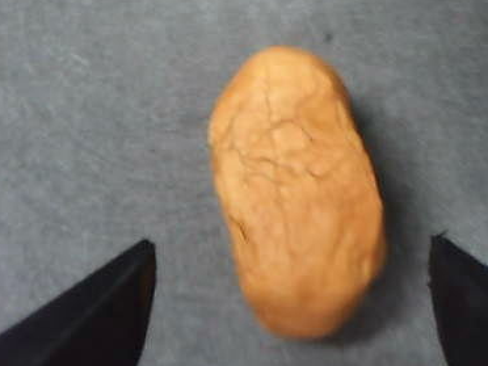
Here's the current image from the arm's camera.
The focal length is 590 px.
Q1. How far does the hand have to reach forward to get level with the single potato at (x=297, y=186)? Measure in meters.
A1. 0.050 m.

